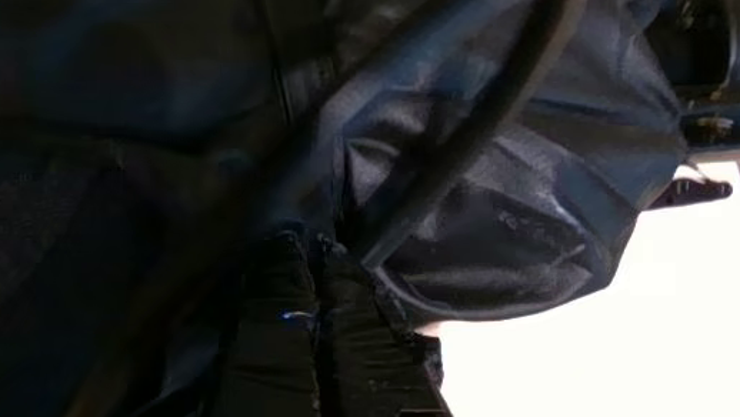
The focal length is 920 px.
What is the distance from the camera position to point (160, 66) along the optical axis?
144mm

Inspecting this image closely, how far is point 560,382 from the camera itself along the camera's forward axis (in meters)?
0.216

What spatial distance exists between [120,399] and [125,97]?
0.047 meters

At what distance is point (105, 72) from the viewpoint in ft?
0.467

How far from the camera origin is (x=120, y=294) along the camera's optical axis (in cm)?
13.8

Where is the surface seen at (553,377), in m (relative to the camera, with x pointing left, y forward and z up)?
(-0.041, 0.216, -0.039)

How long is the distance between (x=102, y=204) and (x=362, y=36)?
1.89 inches

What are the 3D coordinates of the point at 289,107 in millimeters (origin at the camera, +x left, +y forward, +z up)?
(13, 144, 15)

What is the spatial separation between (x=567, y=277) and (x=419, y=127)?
40mm

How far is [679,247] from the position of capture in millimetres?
225

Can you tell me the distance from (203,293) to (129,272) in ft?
0.045

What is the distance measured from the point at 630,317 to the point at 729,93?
6.5 centimetres

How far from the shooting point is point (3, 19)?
5.65 inches

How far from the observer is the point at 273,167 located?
5.43 inches

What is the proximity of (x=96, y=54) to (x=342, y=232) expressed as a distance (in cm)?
4.8

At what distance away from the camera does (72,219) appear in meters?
0.135

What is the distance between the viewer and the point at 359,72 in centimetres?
14.0

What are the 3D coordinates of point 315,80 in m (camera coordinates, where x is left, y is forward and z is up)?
(0.009, 0.145, 0.020)
